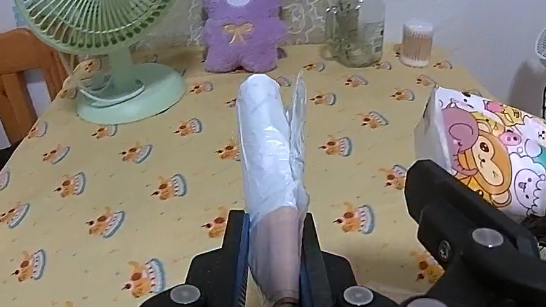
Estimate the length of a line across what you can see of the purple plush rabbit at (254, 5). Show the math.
Physical size ≈ 12.8 cm
Edge pixels: (204, 8), (281, 4)
Size in the image = √((281 − 204)² + (8 − 4)²) = 77 px
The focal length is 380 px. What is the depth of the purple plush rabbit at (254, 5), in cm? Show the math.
Distance from the camera = focal length × physical size ÷ size in the image = 380 × 12.8 ÷ 77 = 63.2 cm
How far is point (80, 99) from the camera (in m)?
0.542
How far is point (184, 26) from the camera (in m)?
0.685
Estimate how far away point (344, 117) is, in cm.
48.4
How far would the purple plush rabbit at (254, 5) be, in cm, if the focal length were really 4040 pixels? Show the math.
Distance from the camera = focal length × physical size ÷ size in the image = 4040 × 12.8 ÷ 77 = 671.6 cm
